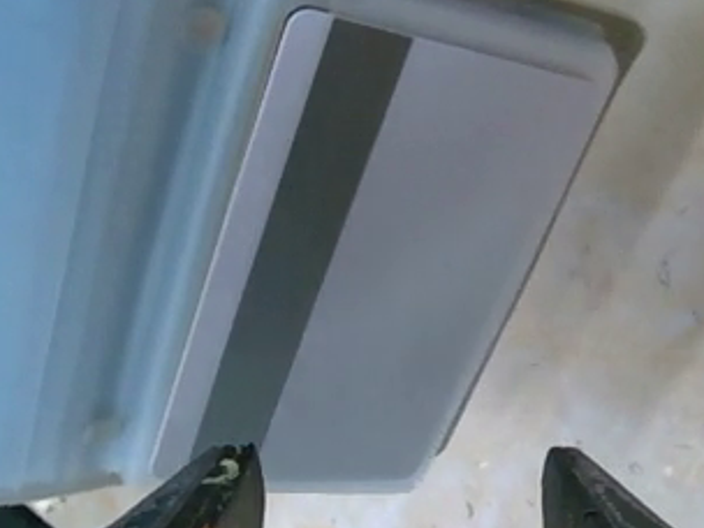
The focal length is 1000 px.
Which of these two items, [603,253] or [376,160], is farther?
[603,253]

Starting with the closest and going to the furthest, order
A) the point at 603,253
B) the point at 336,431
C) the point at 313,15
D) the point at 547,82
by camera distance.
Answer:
the point at 313,15 → the point at 547,82 → the point at 336,431 → the point at 603,253

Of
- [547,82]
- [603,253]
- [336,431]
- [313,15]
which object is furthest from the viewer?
[603,253]

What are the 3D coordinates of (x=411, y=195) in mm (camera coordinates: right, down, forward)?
(10, -11, 163)

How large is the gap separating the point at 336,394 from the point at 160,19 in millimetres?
77

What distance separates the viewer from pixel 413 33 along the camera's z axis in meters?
0.14

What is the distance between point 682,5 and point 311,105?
0.350ft

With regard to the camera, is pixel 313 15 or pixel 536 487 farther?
pixel 536 487

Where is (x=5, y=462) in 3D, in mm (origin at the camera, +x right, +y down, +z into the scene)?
(-52, 30, 154)

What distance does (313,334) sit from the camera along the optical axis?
6.59 inches

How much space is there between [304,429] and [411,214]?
4.5 cm

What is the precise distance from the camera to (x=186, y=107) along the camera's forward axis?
0.14m

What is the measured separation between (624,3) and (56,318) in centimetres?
14.0

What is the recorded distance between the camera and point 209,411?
6.48 inches

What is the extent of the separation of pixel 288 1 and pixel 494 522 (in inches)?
6.24

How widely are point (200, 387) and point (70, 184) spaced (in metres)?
0.04

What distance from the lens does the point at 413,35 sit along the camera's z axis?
0.477 feet

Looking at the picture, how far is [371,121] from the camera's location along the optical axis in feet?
0.49

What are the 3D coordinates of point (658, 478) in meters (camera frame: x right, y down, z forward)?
(0.071, 0.049, 0.223)

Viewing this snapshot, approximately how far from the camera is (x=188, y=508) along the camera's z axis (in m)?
0.11

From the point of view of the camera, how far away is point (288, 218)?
5.97 inches

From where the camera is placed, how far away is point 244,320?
0.519ft
